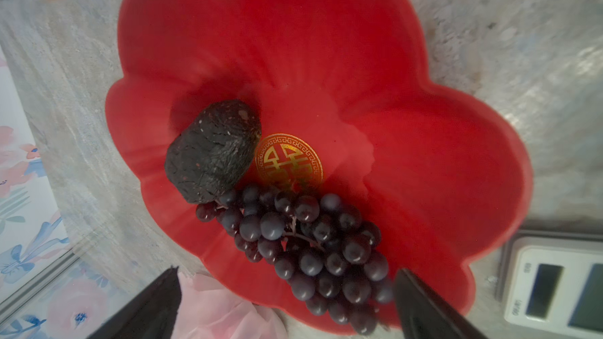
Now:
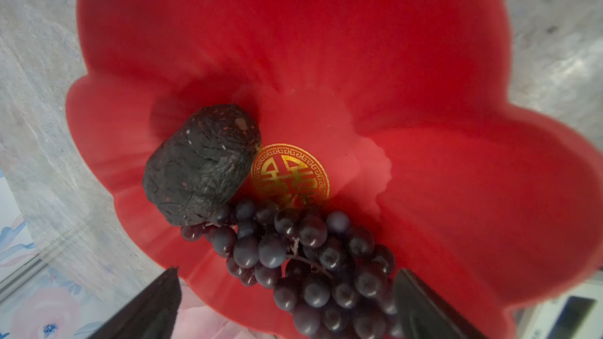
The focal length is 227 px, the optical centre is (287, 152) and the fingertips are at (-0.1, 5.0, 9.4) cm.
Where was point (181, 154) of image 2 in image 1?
[194, 140]
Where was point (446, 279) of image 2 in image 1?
[421, 246]
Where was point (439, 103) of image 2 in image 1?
[394, 88]
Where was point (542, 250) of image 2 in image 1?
[485, 207]
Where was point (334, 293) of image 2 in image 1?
[326, 262]
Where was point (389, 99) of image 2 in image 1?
[362, 89]
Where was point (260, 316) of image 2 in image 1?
[265, 291]
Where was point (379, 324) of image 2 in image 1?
[365, 288]
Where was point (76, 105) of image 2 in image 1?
[114, 103]
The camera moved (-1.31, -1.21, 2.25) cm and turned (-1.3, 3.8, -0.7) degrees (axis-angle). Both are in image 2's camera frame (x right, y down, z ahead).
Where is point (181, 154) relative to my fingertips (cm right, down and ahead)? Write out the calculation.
In image 1: (194, 140)
Lens distortion: small
With the camera's turn undone = (194, 140) rotated by (1.3, -3.8, 0.7) degrees = (176, 133)
Disparity in y = 133 - 154 = -21 px
Pixels from centre = 133 - 152 = -19 px
Depth = (focal length · move down - pixels from centre · move ahead) / disparity = (227 · (-1.21) - (-19) · 2.25) / (-21) = (-274.67 - (-42.75)) / (-21) = -231.92 / (-21) = 11.0 cm
Right of the camera = (x - centre x) · depth / focal length = (181 - 287) · 11.0 / 227 = -5.1 cm
Down from the camera = (y - centre y) · depth / focal length = (154 - 152) · 11.0 / 227 = 0.1 cm
From the fingertips = (right, down, depth) - fingertips = (-5.1, 0.1, 11.0) - (-0.1, 5.0, 9.4) = (-5.0, -4.9, 1.6) cm
If I closed now, would that point be between the fingertips? no
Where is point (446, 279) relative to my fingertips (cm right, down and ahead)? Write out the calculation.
In image 1: (421, 246)
Lens distortion: small
With the camera's turn undone = (421, 246) rotated by (1.3, -3.8, 0.7) degrees = (399, 238)
Disparity in x = 399 - 446 = -47 px
Pixels from centre = 399 - 287 = 112 px
Depth = (focal length · move right - pixels from centre · move ahead) / disparity = (227 · (-1.31) - 112 · 2.25) / (-47) = (-297.37 - 252) / (-47) = -549.37 / (-47) = 11.7 cm
Right of the camera ≈ 8.3 cm
Down from the camera ≈ 6.1 cm
From the fingertips = (right, down, depth) - fingertips = (8.3, 6.1, 11.7) - (-0.1, 5.0, 9.4) = (8.4, 1.1, 2.3) cm
If I closed now, would that point be between the fingertips? no
